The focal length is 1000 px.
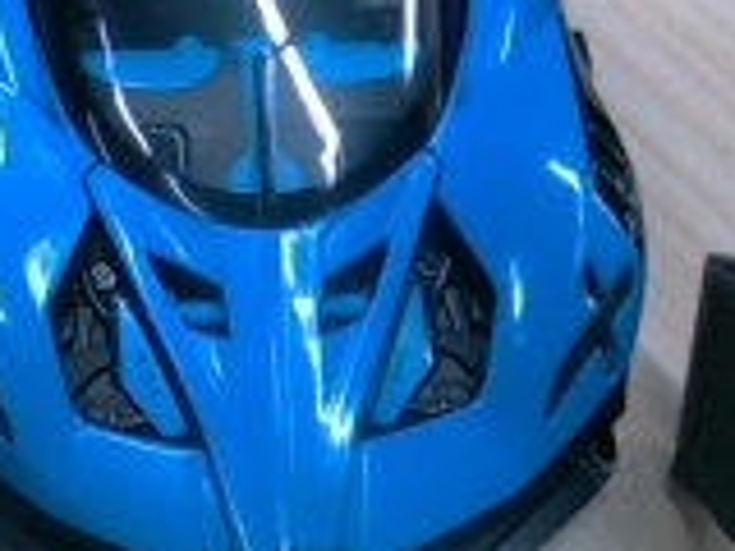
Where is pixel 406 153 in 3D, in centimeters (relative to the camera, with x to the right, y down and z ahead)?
(0.3, -1.0, 8.3)

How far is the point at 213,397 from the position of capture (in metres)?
0.075

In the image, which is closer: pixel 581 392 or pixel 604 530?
pixel 581 392

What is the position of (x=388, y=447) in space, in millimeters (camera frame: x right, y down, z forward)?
(1, 13, 77)

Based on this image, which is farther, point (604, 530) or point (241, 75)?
point (604, 530)

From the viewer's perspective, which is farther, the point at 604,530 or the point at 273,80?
the point at 604,530

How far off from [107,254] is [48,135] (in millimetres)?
11

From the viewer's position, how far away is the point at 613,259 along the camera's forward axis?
0.277ft

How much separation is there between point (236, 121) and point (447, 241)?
0.77 inches

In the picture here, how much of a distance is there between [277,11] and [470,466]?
40 millimetres

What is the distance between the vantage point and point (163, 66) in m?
0.081

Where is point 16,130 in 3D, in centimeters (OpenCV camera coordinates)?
(-2.9, -1.2, 7.8)

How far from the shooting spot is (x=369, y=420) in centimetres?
7.7

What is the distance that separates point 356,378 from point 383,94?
0.024 metres

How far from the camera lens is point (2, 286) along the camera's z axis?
75mm

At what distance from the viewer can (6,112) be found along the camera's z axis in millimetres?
78

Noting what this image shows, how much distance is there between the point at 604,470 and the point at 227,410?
0.033 metres

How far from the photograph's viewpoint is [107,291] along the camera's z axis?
77 mm

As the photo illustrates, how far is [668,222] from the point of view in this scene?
12.4cm

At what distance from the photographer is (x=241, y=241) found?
78mm
